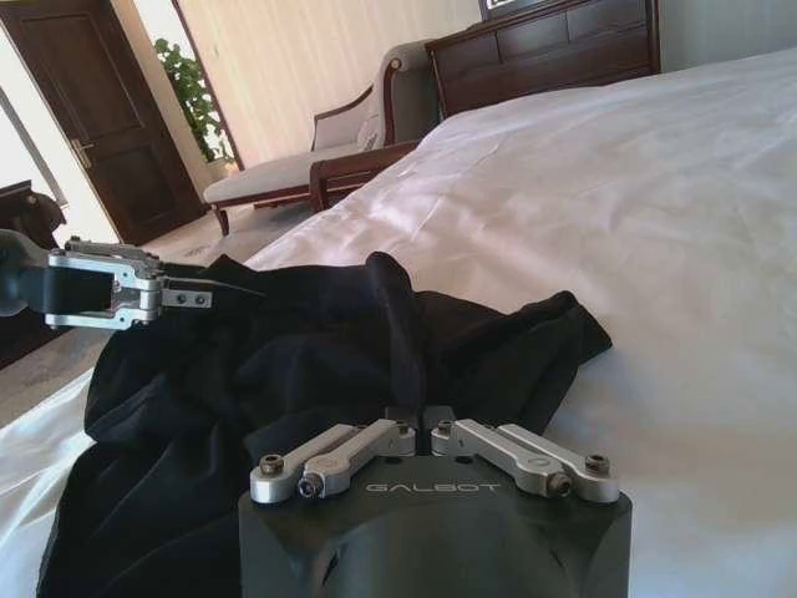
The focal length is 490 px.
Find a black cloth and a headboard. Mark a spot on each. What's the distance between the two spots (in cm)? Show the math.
Black cloth: pixel (197, 393), depth ≈ 30.5 cm
Headboard: pixel (554, 44), depth ≈ 246.5 cm
Gap across the image ≈ 167.0 cm
Depth gap = 246.5 - 30.5 = 216.0 cm
Straight-line distance = √(gap across the image² + depth gap²) = √(167.0² + 216.0²) = 273.0 cm
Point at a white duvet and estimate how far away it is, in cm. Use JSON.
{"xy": [640, 196], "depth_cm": 49.0}
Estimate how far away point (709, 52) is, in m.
2.59
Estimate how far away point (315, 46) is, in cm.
347.4
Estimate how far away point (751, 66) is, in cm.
92.1
